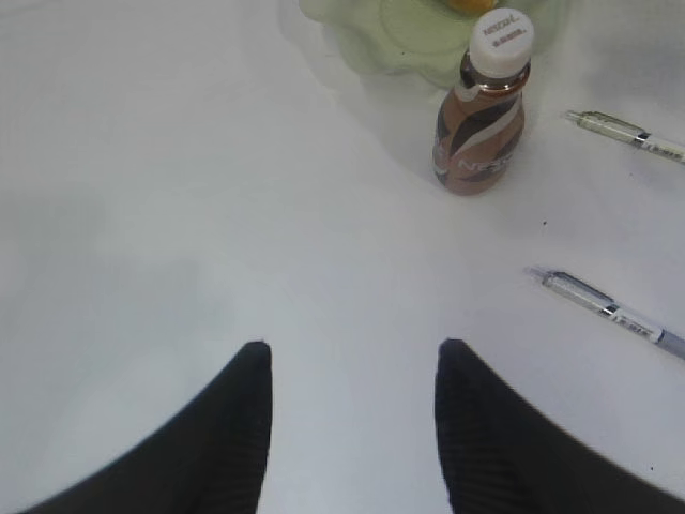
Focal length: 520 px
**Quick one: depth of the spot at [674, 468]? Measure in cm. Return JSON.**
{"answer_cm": 35.0}

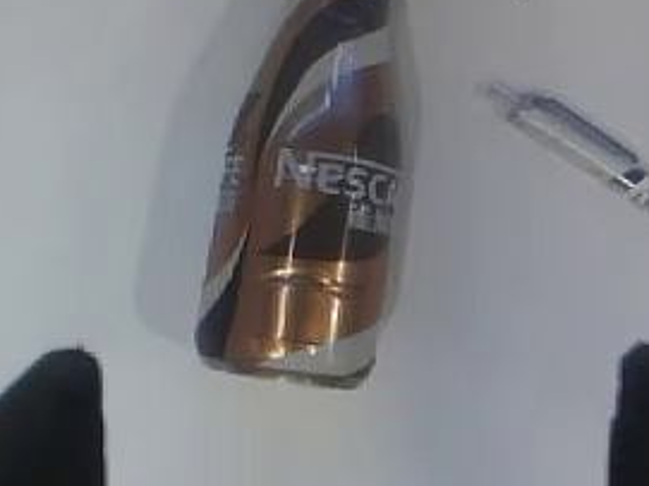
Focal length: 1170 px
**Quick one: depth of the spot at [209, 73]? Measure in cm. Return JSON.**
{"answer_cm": 40.7}

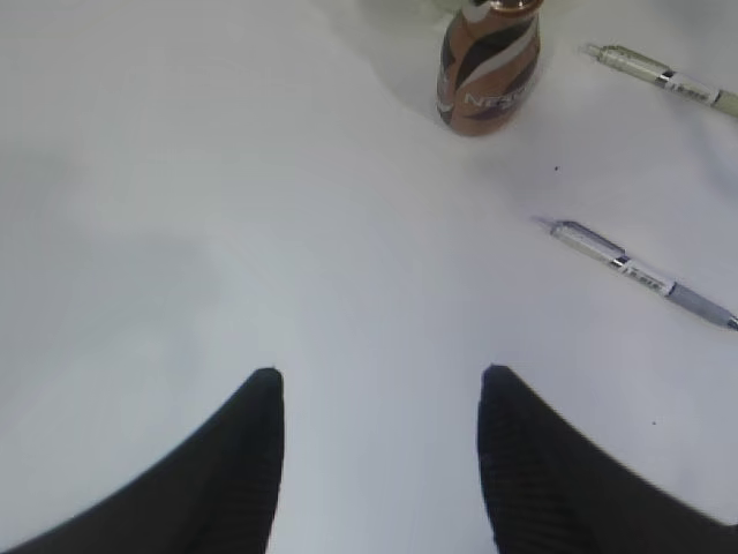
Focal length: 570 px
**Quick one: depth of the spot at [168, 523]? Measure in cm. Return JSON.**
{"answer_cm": 6.6}

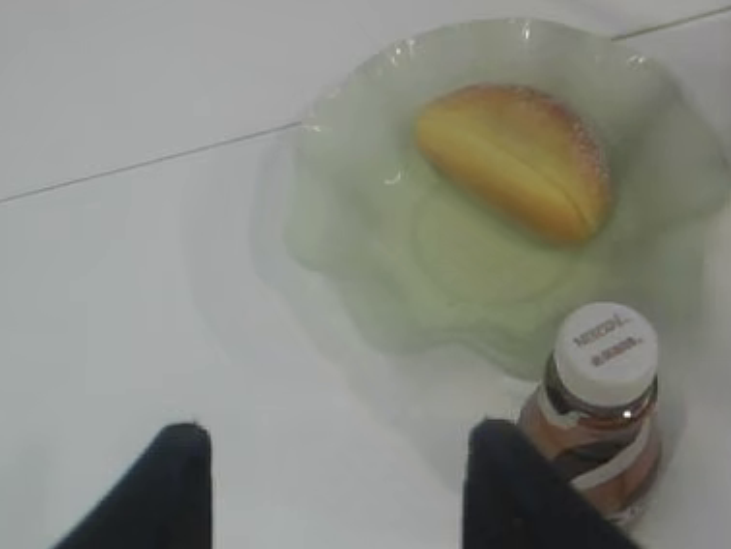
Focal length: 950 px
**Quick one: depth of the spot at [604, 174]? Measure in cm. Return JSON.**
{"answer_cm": 48.7}

